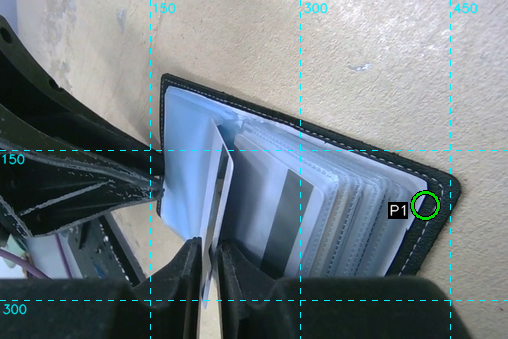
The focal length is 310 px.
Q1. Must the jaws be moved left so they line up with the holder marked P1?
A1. no

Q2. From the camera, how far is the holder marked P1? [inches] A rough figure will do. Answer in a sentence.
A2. It's 4 inches away.

